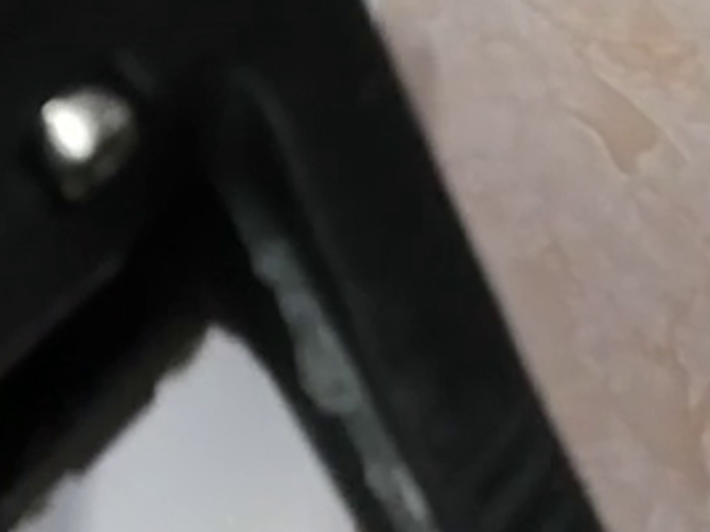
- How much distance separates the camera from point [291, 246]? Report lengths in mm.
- 92 mm
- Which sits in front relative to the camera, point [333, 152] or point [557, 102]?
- point [333, 152]
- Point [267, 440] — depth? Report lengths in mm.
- 374 mm
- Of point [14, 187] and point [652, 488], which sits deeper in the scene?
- point [652, 488]
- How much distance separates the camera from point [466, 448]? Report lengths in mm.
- 88 mm
